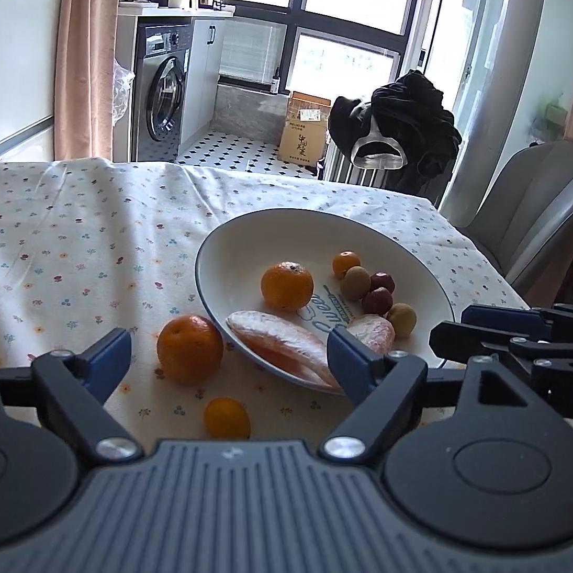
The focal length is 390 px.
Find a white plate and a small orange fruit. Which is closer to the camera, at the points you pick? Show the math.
White plate: at (233, 259), depth ≈ 31.4 cm
Small orange fruit: at (189, 345), depth ≈ 22.2 cm
Depths: 22.2 < 31.4
Answer: small orange fruit
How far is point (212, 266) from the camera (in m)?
0.291
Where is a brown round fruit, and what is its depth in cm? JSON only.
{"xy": [379, 300], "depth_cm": 29.0}
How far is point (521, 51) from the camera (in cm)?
86.1
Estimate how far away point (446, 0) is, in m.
1.578
